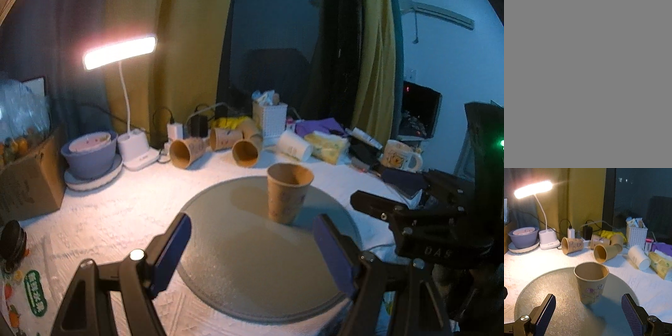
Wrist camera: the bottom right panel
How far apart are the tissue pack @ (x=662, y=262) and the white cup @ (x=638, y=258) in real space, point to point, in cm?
~9.3 centimetres
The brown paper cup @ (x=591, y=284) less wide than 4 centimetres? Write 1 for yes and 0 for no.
0
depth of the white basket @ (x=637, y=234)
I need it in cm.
~51.5 centimetres
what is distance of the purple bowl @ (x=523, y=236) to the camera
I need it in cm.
~45.3 centimetres
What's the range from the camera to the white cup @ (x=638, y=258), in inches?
~15.2 inches
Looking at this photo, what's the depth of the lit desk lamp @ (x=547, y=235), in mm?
~541 millimetres
